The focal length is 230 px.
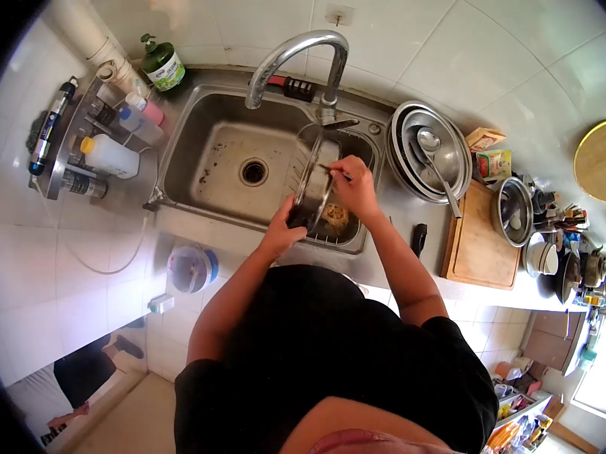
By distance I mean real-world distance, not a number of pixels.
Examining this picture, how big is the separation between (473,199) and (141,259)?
160.3 cm

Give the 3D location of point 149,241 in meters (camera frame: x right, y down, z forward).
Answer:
(-0.932, 0.082, 1.182)

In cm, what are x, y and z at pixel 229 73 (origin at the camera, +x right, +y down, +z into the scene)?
(-26.9, -54.4, 65.9)

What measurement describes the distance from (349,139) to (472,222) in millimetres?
538

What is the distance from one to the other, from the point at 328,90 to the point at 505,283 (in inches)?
34.75

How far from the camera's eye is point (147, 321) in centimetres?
140.5

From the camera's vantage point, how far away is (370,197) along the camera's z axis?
0.392 metres

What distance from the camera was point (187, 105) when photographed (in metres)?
0.624

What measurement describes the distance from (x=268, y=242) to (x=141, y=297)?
1227 mm

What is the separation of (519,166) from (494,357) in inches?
84.21

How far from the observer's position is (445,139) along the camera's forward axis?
0.568 metres

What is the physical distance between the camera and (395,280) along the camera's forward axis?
15.84 inches

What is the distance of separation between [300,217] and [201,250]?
895mm

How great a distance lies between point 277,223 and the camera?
447mm

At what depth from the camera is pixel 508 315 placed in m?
1.516

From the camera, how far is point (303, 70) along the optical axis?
563 mm

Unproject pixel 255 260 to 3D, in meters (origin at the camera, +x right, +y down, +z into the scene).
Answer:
(-0.091, 0.063, 0.428)

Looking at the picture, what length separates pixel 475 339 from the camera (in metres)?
1.502
